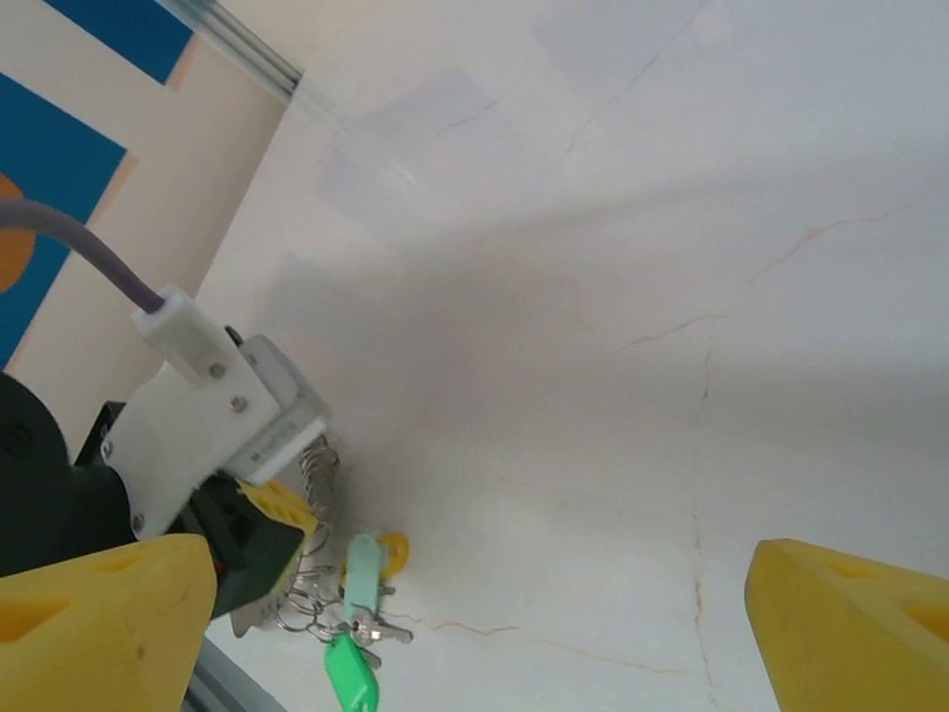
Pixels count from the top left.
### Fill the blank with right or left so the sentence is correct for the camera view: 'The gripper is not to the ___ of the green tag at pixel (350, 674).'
left

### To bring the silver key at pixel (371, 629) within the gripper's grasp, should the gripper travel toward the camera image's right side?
no

